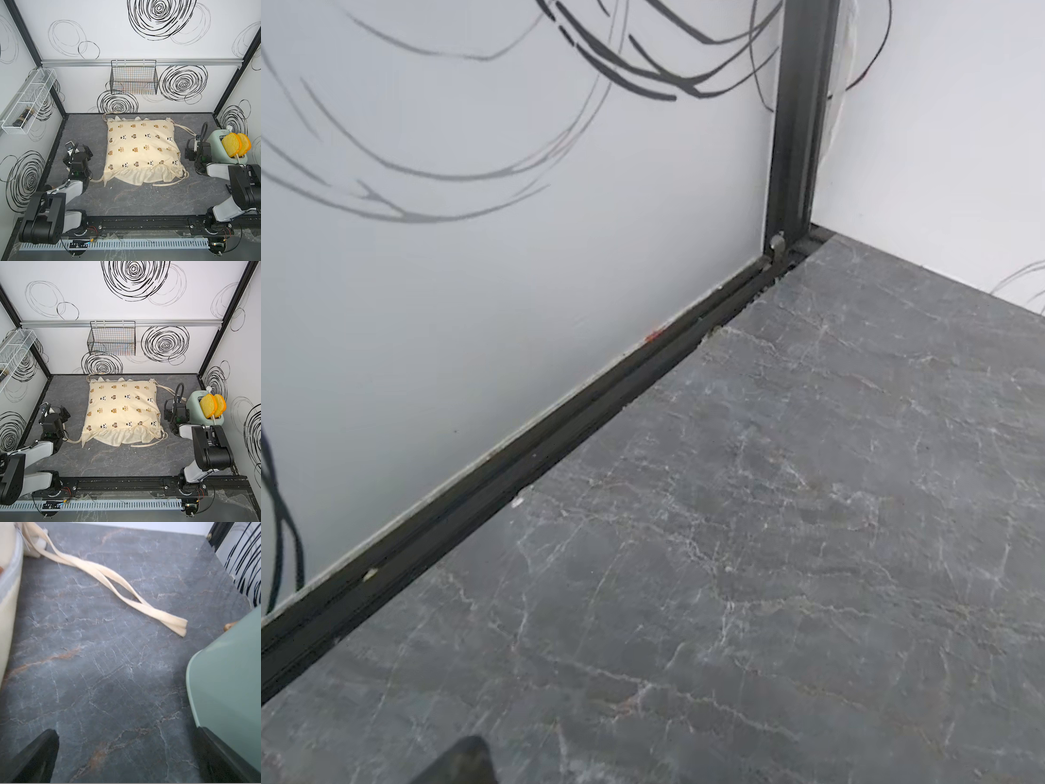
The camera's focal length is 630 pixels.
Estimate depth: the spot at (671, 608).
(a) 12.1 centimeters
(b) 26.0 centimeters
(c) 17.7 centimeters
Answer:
(b)
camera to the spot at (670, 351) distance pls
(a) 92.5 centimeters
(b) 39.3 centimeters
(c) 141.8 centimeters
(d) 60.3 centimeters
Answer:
(b)
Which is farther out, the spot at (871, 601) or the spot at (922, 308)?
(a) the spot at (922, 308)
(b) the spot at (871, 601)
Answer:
(a)
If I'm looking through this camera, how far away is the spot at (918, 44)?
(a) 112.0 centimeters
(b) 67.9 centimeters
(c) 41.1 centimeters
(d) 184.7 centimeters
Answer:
(c)
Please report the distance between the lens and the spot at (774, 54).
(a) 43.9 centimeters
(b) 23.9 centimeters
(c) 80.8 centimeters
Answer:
(a)
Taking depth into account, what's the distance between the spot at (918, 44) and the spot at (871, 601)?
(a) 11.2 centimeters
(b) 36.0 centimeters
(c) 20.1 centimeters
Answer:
(b)
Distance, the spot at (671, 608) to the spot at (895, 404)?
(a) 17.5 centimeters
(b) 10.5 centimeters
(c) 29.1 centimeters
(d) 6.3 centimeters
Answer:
(a)
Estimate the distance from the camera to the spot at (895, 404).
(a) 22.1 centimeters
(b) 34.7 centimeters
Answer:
(b)
